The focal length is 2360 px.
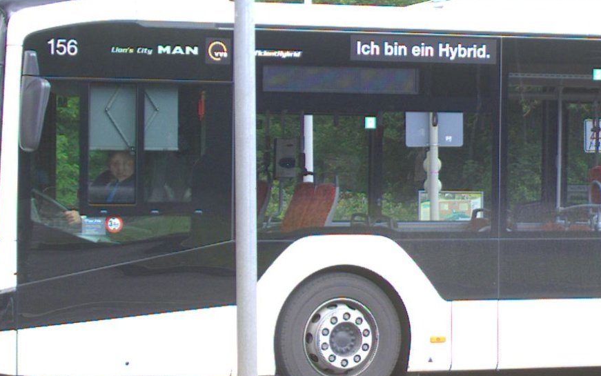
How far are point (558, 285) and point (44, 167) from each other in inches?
157

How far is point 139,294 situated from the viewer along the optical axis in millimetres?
16562

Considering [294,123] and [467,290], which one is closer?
[467,290]

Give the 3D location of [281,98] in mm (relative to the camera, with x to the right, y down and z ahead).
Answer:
(-132, -633, 16855)

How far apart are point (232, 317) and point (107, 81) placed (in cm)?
187

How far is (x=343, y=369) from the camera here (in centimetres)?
1714

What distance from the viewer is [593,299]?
698 inches

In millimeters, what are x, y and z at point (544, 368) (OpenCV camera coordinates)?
(1817, 1334, 17577)

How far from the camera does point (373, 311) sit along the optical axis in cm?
1730

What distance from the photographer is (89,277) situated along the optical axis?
1631 centimetres

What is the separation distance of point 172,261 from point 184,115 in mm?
1010

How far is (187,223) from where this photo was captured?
56.6 ft

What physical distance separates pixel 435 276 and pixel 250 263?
1.41 metres

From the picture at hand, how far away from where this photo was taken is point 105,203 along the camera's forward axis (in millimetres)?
19081

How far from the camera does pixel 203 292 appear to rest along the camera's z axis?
16794 mm

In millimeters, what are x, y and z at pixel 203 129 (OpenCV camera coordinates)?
(-706, -422, 17312)

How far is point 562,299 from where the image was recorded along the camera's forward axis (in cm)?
1756

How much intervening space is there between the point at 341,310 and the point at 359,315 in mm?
178

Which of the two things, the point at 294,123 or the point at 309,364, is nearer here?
the point at 309,364

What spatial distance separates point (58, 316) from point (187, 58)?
6.54 feet
